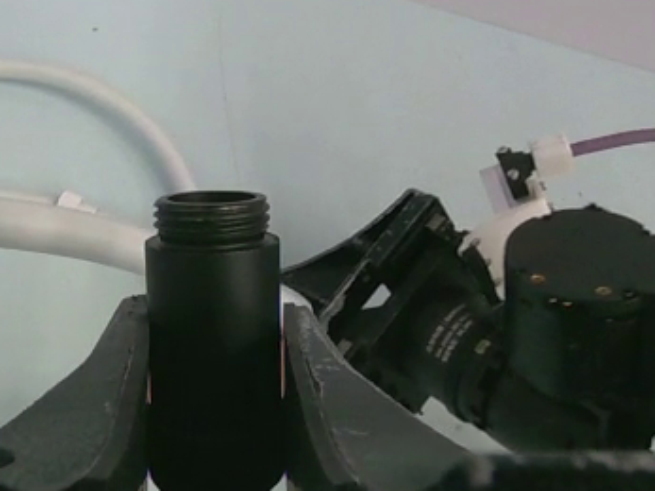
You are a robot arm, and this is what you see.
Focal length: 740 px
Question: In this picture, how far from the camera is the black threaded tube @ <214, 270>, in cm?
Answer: 12.5 cm

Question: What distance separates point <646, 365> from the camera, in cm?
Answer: 29.0 cm

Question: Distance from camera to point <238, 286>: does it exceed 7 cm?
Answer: yep

